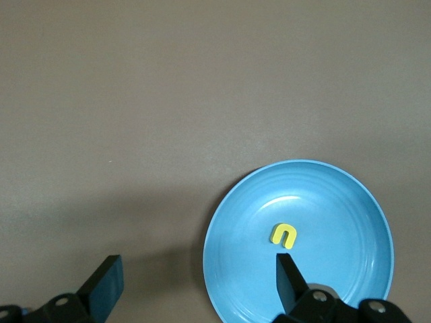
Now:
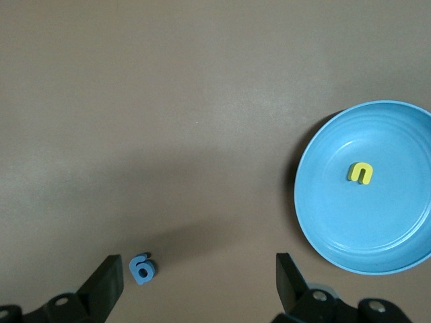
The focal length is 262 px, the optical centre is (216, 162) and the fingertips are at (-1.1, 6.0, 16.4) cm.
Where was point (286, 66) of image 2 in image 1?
[214, 113]
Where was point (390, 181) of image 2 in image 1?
[316, 247]
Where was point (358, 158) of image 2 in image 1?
[283, 218]
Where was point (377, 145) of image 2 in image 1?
[304, 207]
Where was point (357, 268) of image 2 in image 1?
out of view
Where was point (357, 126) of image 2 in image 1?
[285, 183]
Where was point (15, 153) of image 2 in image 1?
out of view
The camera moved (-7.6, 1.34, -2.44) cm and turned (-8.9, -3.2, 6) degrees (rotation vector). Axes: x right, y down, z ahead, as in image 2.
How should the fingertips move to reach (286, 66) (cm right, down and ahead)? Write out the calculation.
Same point in image 1: (214, 113)
Lens distortion: small
Without the rotation = (214, 113) rotated by (8.9, 3.2, -6) degrees = (221, 69)
Parallax in x = 221 - 286 = -65 px
Pixels from centre = 221 - 216 = 5 px
Depth = (focal length × move right - pixels from centre × move ahead) / parallax = (262 × (-7.6) - 5 × (-2.44)) / (-65) = (-1991.2 - (-12.2)) / (-65) = -1979 / (-65) = 30.4 cm
Right of the camera = (x - centre x) × depth / focal length = (286 - 216) × 30.4 / 262 = 8.1 cm
Down from the camera = (y - centre y) × depth / focal length = (66 - 162) × 30.4 / 262 = -11.1 cm
Offset = (right, down, depth) - fingertips = (8.1, -11.1, 30.4) - (-1.1, 6.0, 16.4) = (9.2, -17.1, 14.0) cm
Between the fingers? no
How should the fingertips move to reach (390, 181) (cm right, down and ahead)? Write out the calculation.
Same point in image 1: (316, 247)
Lens distortion: small
Without the rotation = (316, 247) rotated by (8.9, 3.2, -6) degrees = (336, 194)
Parallax in x = 336 - 390 = -54 px
Pixels from centre = 336 - 216 = 120 px
Depth = (focal length × move right - pixels from centre × move ahead) / parallax = (262 × (-7.6) - 120 × (-2.44)) / (-54) = (-1991.2 - (-292.8)) / (-54) = -1698.4 / (-54) = 31.5 cm
Right of the camera ≈ 21.2 cm
Down from the camera ≈ 2.3 cm
Offset = (right, down, depth) - fingertips = (21.2, 2.3, 31.5) - (-1.1, 6.0, 16.4) = (22.3, -3.7, 15.1) cm
Between the fingers? no
